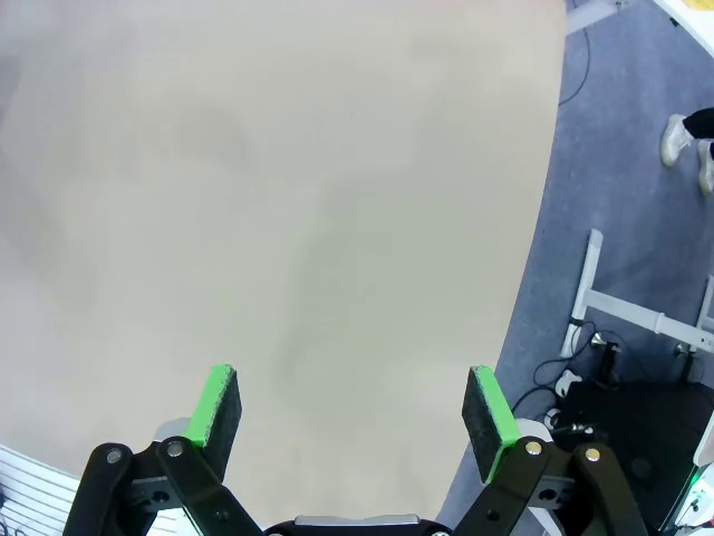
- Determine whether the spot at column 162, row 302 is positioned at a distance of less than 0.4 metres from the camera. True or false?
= True.
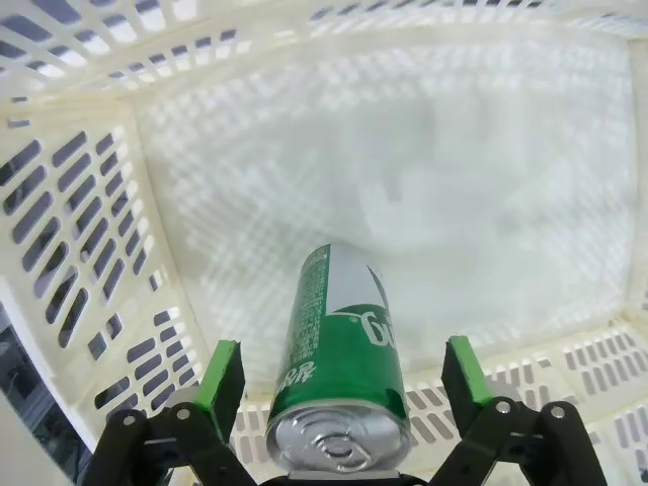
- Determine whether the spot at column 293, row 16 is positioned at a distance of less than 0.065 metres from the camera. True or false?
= False.
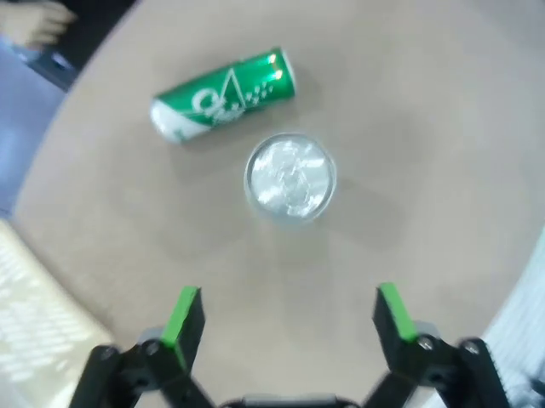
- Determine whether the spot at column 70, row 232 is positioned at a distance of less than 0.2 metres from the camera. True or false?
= False.
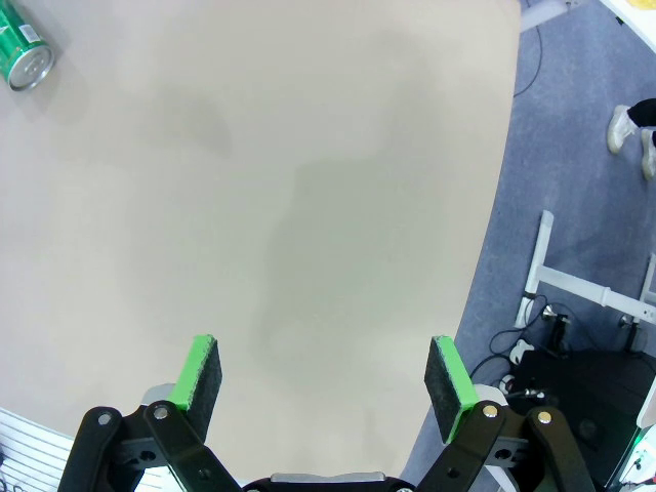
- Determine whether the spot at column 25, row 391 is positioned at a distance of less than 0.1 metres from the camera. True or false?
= False.
